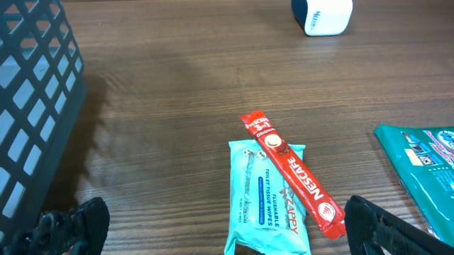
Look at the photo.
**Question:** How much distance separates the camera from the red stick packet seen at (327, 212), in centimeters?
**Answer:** Maybe 19.8 centimeters.

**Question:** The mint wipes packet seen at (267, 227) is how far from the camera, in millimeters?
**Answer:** I'd estimate 189 millimeters.

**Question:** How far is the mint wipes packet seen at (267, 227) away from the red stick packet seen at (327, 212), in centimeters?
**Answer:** Around 5.5 centimeters, point to point.

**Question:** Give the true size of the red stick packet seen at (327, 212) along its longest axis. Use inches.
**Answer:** It measures roughly 5.9 inches.

